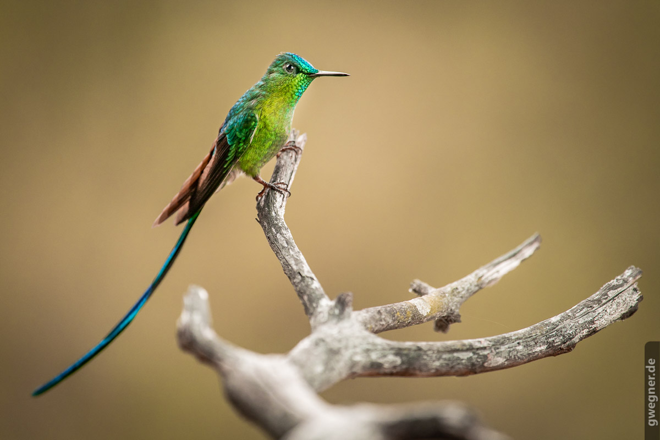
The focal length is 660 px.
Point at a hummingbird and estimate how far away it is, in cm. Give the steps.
Location: (227, 163)
Edges: (37, 395), (304, 60)
Size in the image = √((304 - 37)² + (395 - 60)²) = 428 px
Real size ≈ 17.5 cm
Depth = focal length × real size / size in the image = 660 × 17.5 / 428 = 27.0 cm
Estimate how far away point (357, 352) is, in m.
0.18
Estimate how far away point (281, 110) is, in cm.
27.2
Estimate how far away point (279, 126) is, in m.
0.27
